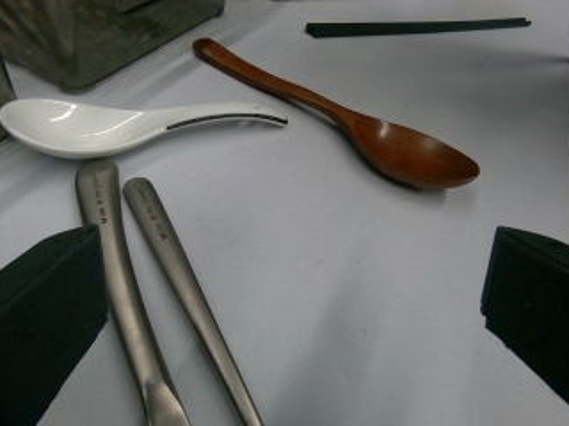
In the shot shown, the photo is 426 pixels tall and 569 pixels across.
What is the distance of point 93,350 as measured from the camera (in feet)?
0.403

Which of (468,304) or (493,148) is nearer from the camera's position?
(468,304)

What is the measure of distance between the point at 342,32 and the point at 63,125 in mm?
222

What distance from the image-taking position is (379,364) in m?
0.142

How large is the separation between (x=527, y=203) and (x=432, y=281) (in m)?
0.088

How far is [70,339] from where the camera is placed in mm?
68

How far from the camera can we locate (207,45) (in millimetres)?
245

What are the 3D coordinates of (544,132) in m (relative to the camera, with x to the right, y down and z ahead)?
(0.172, -0.054, 0.266)

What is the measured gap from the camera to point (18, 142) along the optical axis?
0.566 feet

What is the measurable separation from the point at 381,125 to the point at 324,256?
9.1 cm

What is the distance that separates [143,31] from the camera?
8.70 inches

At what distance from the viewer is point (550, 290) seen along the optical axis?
0.072 meters

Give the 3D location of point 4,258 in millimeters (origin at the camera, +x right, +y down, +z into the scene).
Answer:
(-105, 17, 137)

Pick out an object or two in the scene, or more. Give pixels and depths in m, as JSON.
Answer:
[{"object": "black chopstick", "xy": [416, 27], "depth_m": 0.332}, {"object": "brown wooden spoon", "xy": [379, 134], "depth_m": 0.212}, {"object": "white ceramic spoon", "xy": [104, 125], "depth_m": 0.177}]

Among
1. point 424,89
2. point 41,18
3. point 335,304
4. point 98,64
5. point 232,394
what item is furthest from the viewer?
point 424,89

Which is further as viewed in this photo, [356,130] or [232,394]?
[356,130]

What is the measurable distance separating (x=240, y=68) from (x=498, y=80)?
200 millimetres

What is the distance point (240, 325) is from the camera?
0.140 meters
